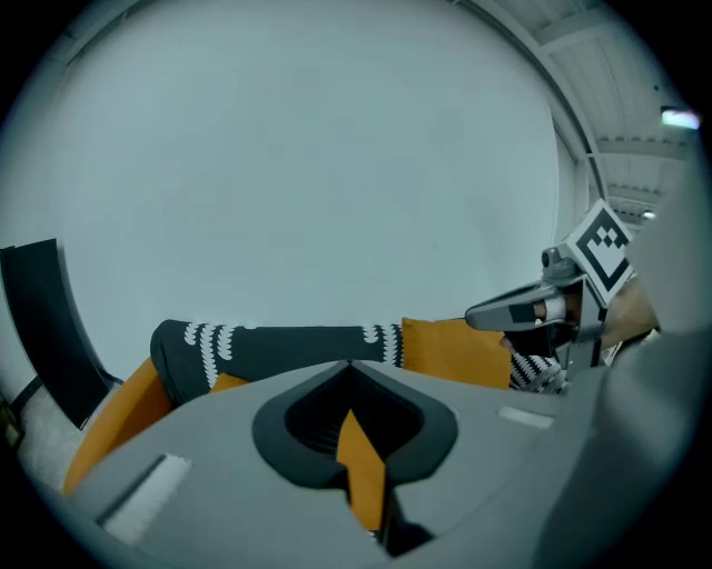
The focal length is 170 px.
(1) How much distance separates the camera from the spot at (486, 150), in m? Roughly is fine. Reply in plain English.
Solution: In this image, the depth of the spot at (486, 150) is roughly 0.53 meters.
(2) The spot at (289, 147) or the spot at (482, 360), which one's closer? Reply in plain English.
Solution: Checking the spot at (482, 360) against the spot at (289, 147), the one with less depth is the spot at (289, 147).
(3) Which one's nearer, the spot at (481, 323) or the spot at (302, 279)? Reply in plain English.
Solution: Of the spot at (481, 323) and the spot at (302, 279), the shallower in depth is the spot at (481, 323).
